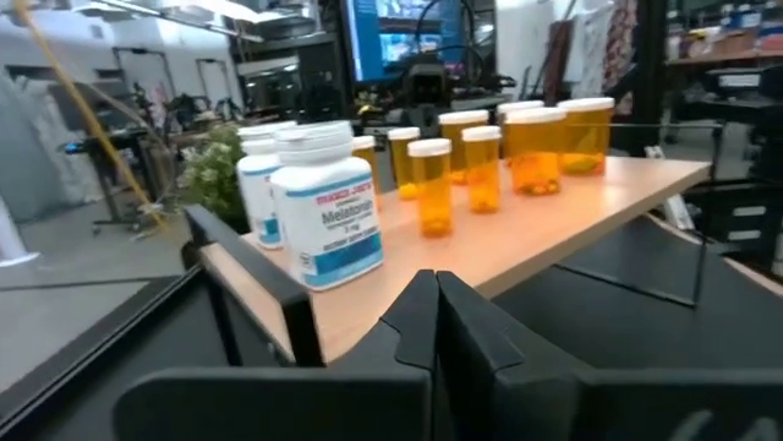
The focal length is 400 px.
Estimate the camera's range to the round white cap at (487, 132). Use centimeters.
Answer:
Somewhere near 27.8 centimeters.
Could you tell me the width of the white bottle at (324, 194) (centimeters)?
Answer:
That'd be about 5.2 centimeters.
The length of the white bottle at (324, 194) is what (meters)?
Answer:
I'd put the white bottle at (324, 194) at 0.083 meters.
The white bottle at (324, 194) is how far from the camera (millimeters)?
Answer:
Roughly 196 millimeters.
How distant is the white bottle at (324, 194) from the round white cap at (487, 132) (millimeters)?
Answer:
About 139 millimeters apart.
